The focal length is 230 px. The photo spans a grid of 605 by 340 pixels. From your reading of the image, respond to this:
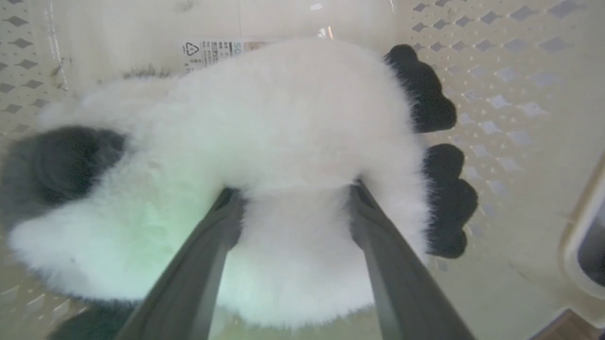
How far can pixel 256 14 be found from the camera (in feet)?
0.519

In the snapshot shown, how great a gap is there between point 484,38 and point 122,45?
0.764 ft

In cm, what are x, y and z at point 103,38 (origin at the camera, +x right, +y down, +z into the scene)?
(-14.2, -9.2, 15.9)

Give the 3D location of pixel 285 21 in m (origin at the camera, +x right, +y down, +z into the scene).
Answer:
(-0.010, -0.102, 0.160)

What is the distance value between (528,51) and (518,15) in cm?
1.8

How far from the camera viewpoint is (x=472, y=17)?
0.119 meters

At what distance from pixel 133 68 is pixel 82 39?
0.036 meters

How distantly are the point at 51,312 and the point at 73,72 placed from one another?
5.92 inches

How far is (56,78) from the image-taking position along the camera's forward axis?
5.69 inches

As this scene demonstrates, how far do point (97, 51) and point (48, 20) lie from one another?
0.030 m

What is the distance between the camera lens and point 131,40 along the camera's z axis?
0.163 metres

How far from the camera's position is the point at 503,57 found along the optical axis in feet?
0.355

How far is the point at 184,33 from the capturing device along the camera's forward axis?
0.535 feet

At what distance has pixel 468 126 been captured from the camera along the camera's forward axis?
13.3cm

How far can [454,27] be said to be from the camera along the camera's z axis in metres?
0.130

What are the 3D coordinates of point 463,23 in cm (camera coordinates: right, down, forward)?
(9.2, -8.0, 12.4)

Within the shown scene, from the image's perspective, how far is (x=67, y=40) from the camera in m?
0.147

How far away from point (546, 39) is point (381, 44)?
9.6cm
